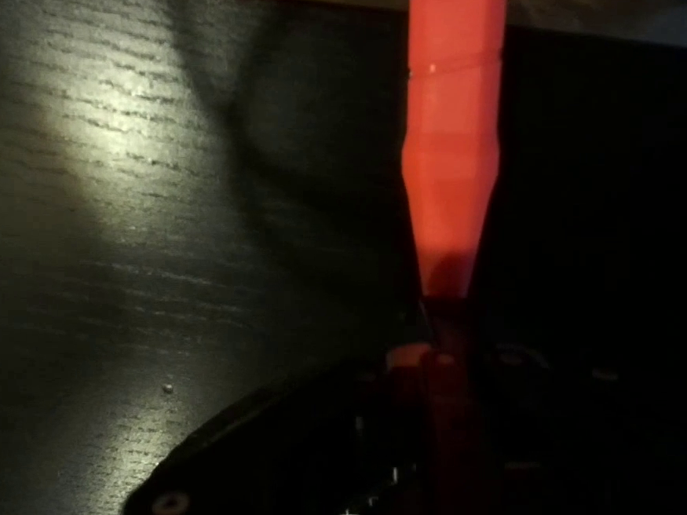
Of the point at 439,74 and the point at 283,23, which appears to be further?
the point at 283,23

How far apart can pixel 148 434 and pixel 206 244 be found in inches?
3.25

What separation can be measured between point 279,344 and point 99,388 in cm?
7.2

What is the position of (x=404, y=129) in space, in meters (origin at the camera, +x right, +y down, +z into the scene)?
(0.019, -0.039, 0.177)

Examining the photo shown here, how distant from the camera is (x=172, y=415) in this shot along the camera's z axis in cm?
21.7

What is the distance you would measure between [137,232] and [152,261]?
1.1 centimetres

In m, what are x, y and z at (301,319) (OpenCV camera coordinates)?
(-0.015, 0.022, 0.201)

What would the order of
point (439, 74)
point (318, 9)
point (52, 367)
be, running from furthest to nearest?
point (52, 367) > point (318, 9) > point (439, 74)

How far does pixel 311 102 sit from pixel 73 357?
0.127 meters

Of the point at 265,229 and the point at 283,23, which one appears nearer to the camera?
the point at 283,23

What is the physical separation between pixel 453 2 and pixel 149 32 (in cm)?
9.0

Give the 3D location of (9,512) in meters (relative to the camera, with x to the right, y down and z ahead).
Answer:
(-0.138, 0.105, 0.237)

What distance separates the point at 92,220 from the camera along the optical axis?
7.57 inches

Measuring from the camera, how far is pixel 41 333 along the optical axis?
0.208 metres

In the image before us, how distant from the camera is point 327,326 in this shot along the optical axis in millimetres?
201

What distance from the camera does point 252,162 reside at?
183mm

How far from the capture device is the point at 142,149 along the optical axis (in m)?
0.184

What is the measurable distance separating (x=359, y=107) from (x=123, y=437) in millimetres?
153

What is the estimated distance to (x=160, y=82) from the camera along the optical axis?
176mm

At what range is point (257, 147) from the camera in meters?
0.182

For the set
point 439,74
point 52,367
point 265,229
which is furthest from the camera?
point 52,367

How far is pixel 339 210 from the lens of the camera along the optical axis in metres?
0.187

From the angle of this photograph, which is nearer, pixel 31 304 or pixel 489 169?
pixel 489 169
